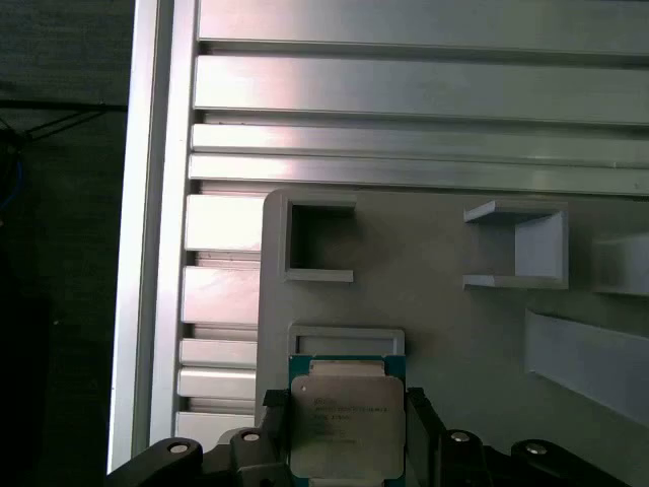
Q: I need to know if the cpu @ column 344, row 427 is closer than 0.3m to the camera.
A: yes
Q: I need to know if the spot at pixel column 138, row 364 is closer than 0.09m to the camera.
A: no
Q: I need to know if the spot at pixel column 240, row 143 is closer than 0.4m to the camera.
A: yes
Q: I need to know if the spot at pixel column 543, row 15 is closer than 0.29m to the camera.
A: yes
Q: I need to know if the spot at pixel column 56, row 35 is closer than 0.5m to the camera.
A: no
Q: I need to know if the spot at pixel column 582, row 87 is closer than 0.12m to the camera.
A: no
